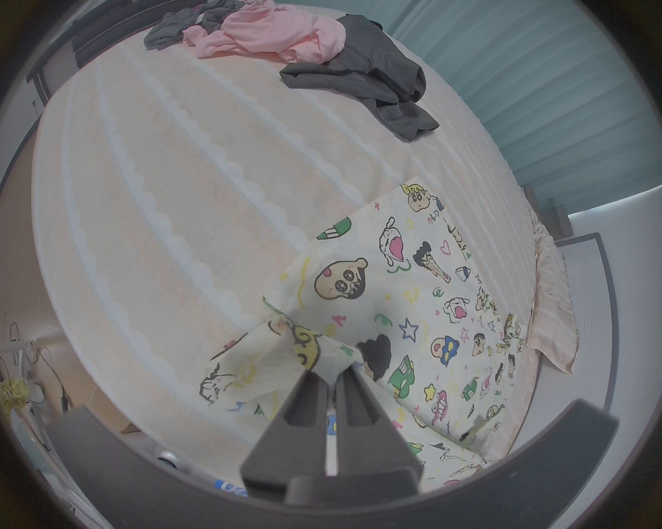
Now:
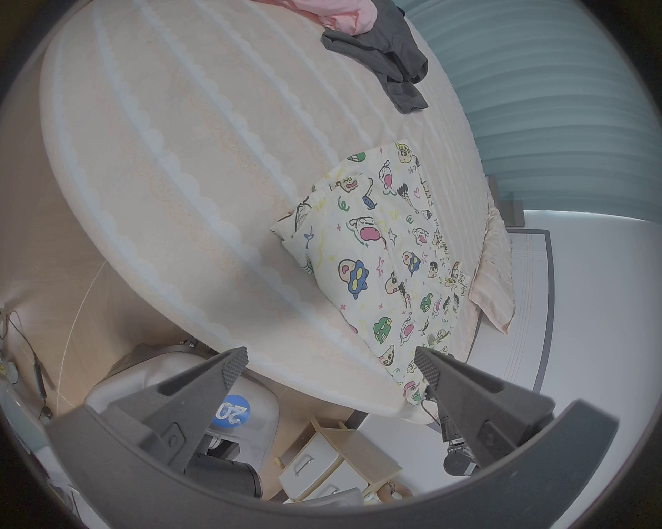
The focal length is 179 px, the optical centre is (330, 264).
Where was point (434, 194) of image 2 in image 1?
[470, 239]
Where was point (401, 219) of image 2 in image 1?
[424, 297]
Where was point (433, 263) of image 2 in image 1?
[479, 335]
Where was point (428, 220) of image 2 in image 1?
[467, 281]
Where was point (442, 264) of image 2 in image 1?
[491, 330]
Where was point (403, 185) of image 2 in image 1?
[423, 244]
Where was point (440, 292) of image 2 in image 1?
[490, 365]
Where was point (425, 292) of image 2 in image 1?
[469, 377]
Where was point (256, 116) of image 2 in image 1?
[182, 211]
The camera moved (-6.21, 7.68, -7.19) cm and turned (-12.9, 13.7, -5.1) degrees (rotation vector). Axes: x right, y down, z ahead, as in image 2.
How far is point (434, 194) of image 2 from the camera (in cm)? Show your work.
In image 1: (470, 239)
Lens distortion: too large to triangulate
Depth ≈ 36.8 cm
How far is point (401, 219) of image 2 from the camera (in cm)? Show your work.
In image 1: (424, 297)
Lens distortion: too large to triangulate
Depth ≈ 28.3 cm
